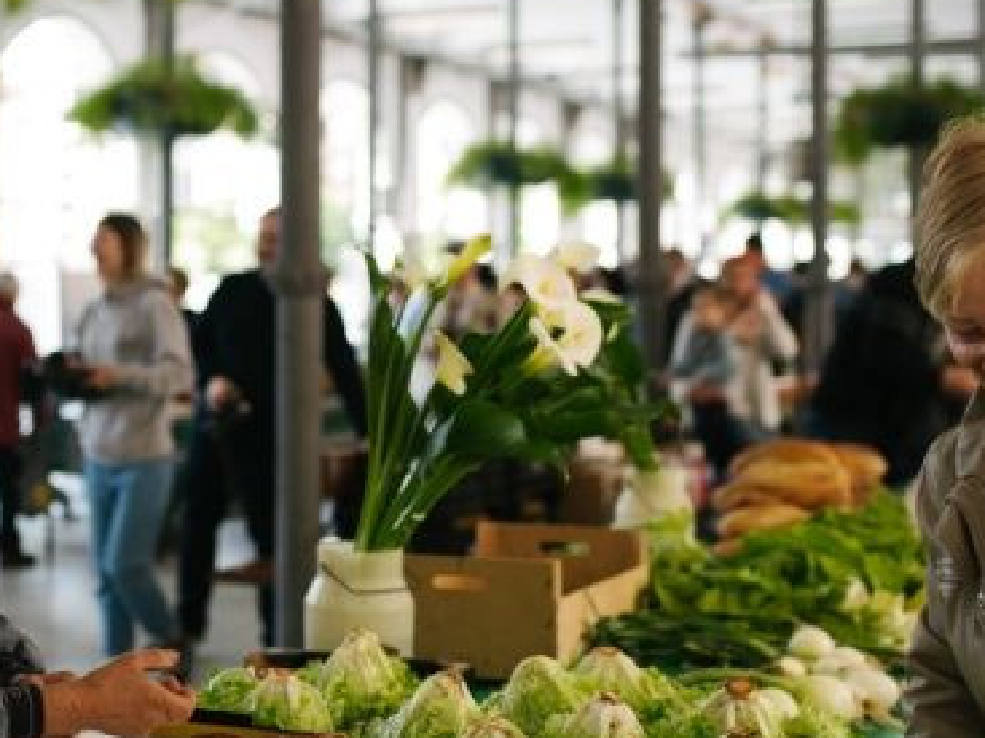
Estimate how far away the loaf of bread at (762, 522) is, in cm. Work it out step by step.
Opposite edges: (716, 532), (806, 509)
Real size ~ 21.6 cm
Size in the image = sqrt((806 - 716)**2 + (532 - 509)**2) = 93 px
Focal length ~ 1870 px
Distance from the camera = focal length * real size / size in the image = 1870 * 21.6 / 93 = 434.3 cm
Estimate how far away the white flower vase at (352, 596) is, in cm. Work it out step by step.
Opposite edges: (329, 536), (329, 652)
Real size ~ 18.2 cm
Size in the image = 652 - 536 = 116 px
Distance from the camera = focal length * real size / size in the image = 1870 * 18.2 / 116 = 293.4 cm
